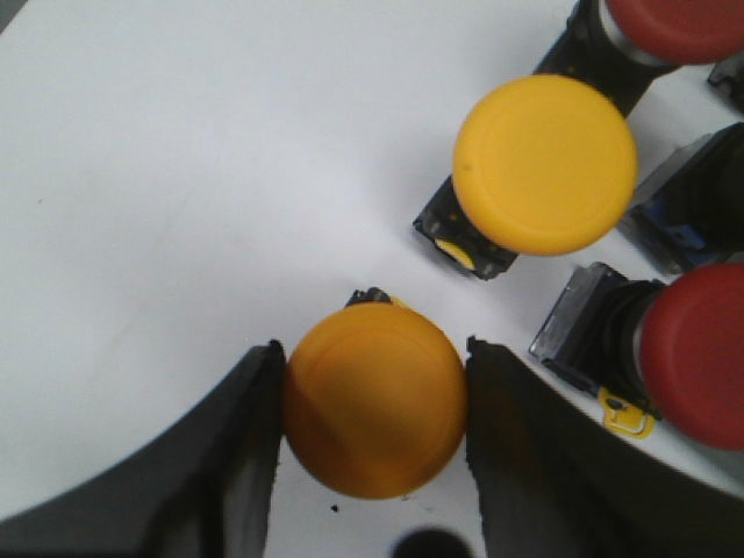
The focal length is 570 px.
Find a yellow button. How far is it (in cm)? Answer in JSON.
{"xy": [546, 165], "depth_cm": 11.9}
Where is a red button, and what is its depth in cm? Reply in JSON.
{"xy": [693, 328], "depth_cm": 11.7}
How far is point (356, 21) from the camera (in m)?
0.20
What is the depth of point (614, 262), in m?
0.20
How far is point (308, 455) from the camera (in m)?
0.11
